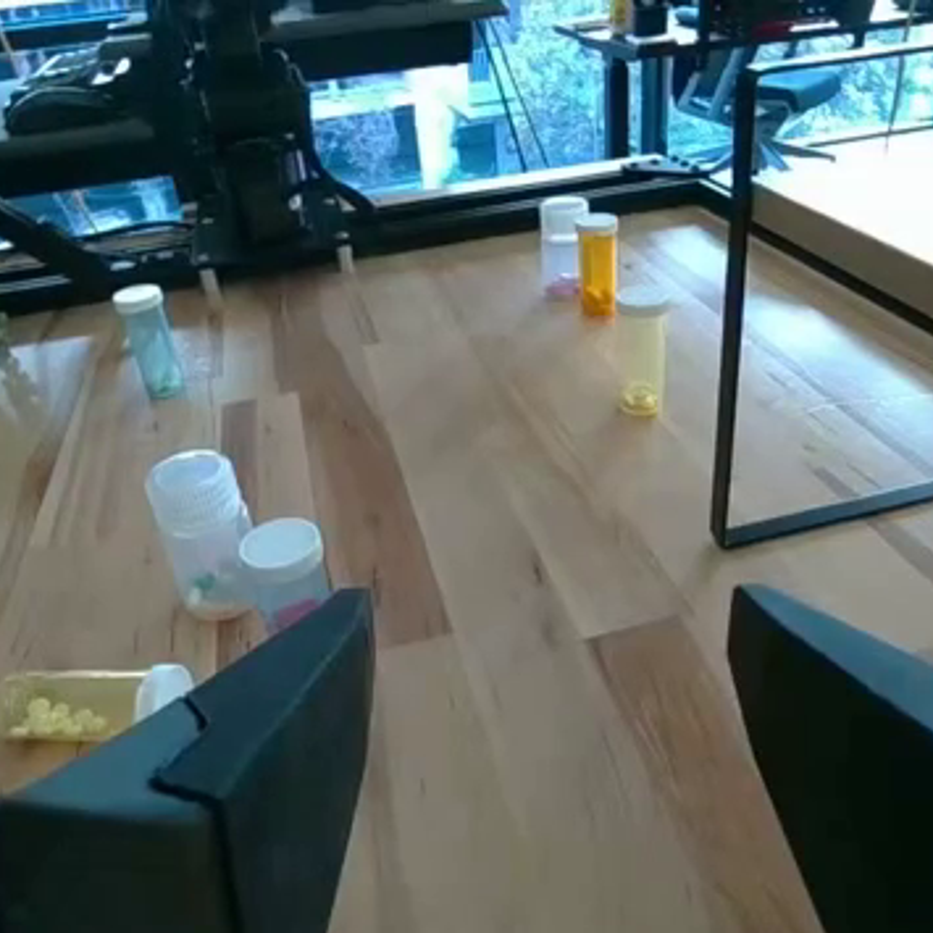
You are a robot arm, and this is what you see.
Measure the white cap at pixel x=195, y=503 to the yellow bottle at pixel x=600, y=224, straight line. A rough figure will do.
About 33 centimetres.
